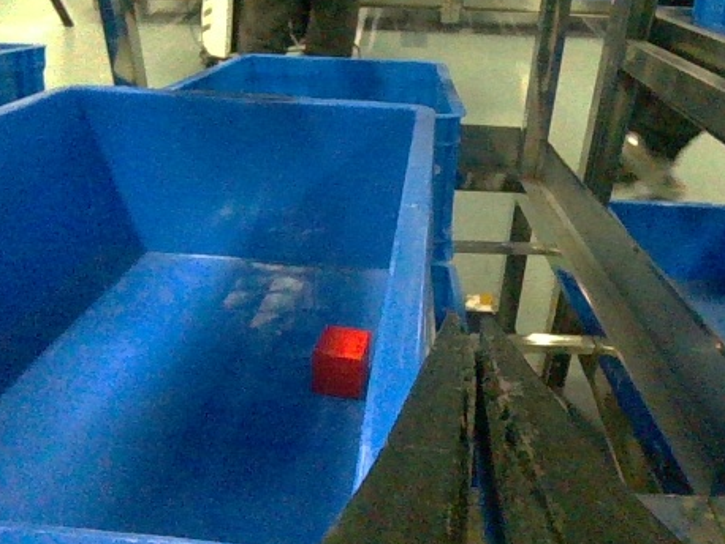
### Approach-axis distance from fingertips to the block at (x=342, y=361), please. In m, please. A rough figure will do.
0.25

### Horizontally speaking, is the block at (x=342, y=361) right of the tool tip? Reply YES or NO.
NO.

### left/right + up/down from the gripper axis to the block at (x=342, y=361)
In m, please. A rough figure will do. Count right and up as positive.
[-0.06, -0.26]

